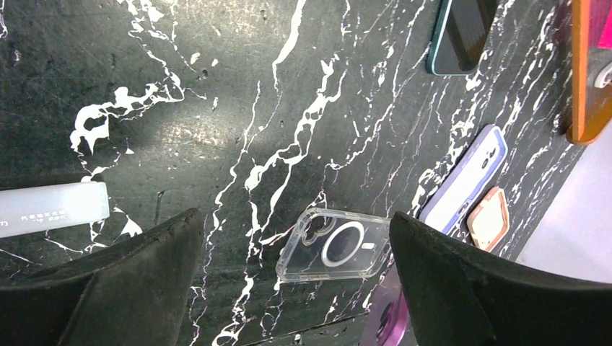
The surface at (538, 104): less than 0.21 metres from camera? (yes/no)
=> no
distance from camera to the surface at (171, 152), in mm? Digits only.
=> 190
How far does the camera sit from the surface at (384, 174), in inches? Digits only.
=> 12.3
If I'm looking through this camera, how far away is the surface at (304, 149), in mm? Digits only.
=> 245
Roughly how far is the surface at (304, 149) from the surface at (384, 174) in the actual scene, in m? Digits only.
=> 0.108
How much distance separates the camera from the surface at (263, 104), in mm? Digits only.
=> 209
